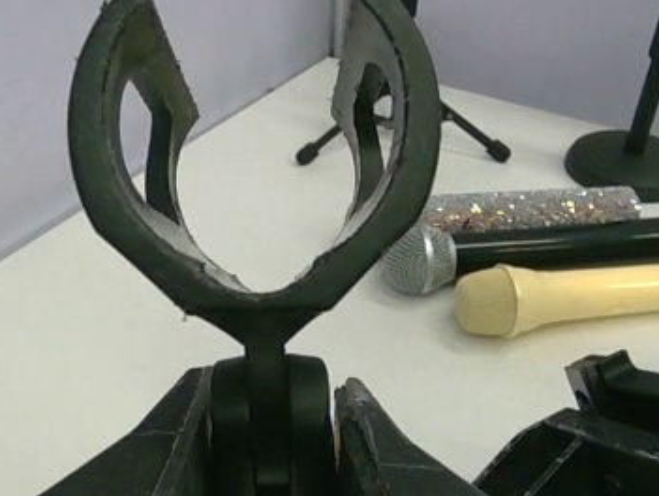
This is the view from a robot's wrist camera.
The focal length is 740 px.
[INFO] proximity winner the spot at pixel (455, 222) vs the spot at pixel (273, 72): spot at pixel (455, 222)
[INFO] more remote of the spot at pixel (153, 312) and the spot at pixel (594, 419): spot at pixel (153, 312)
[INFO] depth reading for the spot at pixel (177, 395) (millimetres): 127
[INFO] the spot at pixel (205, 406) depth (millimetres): 121
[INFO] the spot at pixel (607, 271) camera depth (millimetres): 523
